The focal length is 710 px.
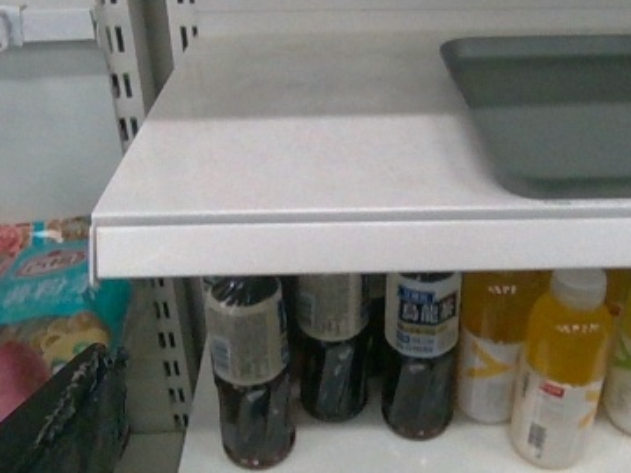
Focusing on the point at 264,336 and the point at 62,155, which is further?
the point at 62,155

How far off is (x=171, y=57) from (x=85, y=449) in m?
0.68

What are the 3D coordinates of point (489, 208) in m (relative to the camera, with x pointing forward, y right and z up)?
(0.401, 0.099, 0.016)

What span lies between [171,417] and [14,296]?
1.222 feet

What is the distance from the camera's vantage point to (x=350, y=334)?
612mm

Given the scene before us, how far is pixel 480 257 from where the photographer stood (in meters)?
0.40

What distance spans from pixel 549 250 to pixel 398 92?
0.21 metres

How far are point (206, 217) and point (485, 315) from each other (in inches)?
11.25

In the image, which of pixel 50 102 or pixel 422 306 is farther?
pixel 50 102

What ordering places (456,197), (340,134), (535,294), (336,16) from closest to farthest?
(456,197) < (340,134) < (535,294) < (336,16)

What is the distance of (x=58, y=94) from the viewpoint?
0.73 metres

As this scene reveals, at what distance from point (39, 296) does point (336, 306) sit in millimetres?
286

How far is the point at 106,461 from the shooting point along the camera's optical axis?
0.318 feet

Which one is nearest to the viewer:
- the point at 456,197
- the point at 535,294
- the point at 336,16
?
the point at 456,197

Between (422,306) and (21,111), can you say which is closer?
(422,306)

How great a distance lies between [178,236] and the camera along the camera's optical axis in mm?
404

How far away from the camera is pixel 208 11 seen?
0.68m

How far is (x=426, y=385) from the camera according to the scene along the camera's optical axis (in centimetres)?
60.8

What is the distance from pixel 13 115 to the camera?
740mm

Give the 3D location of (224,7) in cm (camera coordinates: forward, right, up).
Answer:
(68.1, -8.9, 22.3)

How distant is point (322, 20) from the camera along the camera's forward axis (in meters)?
0.69

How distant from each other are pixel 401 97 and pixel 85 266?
36.6 cm

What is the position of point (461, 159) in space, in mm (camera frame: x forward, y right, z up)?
(454, 94, 51)
